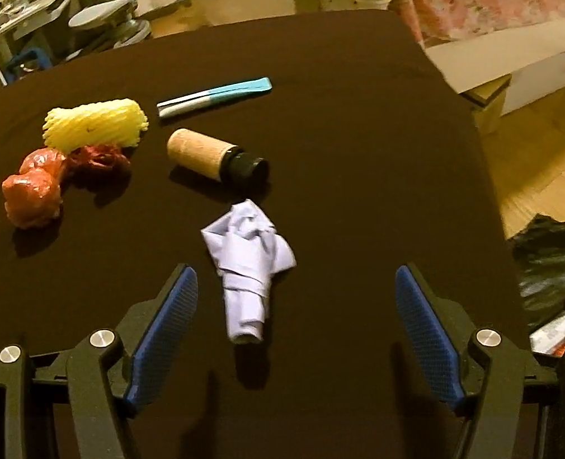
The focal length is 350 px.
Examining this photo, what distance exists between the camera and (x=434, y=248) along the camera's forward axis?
0.157 meters

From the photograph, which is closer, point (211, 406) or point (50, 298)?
point (211, 406)

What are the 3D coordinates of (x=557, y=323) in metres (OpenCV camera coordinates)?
(0.281, 0.111, 0.265)

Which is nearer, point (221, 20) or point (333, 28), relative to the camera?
point (333, 28)

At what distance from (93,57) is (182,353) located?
1.498 ft

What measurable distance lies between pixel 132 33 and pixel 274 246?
2390 mm

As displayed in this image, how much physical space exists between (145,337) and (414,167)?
6.66 inches

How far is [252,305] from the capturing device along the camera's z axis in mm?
129

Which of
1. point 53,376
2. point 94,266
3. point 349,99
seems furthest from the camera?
point 349,99

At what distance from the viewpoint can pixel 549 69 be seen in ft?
3.034

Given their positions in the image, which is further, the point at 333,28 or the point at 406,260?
the point at 333,28

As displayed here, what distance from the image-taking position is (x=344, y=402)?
124 mm

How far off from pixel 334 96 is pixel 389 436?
8.79 inches

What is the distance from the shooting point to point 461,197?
172mm

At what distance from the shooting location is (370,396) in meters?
0.124

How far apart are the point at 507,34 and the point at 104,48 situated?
229.7cm

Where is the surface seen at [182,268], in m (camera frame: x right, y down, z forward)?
(-0.033, 0.014, 0.112)

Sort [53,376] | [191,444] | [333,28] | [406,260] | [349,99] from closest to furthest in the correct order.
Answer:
1. [53,376]
2. [191,444]
3. [406,260]
4. [349,99]
5. [333,28]

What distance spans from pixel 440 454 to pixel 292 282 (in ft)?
0.337

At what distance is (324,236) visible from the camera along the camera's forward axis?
0.173 m

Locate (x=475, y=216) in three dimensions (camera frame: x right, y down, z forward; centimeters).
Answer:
(10.2, -0.4, 16.3)

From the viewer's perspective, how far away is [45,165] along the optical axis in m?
0.214

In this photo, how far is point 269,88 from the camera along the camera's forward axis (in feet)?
0.846
